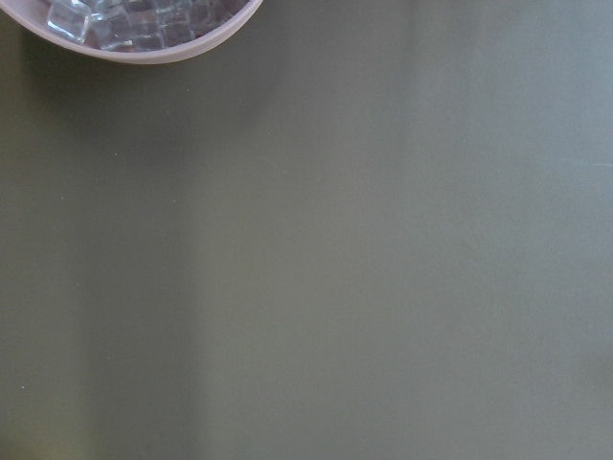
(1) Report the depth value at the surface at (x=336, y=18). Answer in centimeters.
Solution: about 34.9 centimetres
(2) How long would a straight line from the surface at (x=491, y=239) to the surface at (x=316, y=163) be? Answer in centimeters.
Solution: about 16.0 centimetres
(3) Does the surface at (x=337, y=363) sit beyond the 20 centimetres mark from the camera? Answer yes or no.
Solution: yes
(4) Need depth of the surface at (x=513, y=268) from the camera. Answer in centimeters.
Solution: about 37.4 centimetres
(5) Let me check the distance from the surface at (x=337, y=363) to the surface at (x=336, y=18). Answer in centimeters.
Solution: about 27.8 centimetres
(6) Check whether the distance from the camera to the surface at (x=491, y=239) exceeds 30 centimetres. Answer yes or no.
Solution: yes
